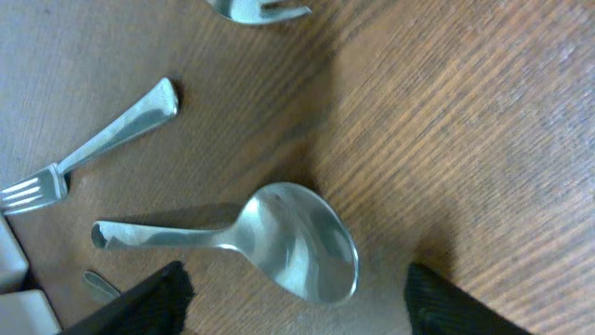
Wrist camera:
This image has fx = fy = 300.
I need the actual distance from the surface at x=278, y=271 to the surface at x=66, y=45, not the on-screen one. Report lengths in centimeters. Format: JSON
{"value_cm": 19.7}
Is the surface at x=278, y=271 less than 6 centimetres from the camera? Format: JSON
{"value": false}
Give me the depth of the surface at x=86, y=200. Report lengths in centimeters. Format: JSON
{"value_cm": 19.9}
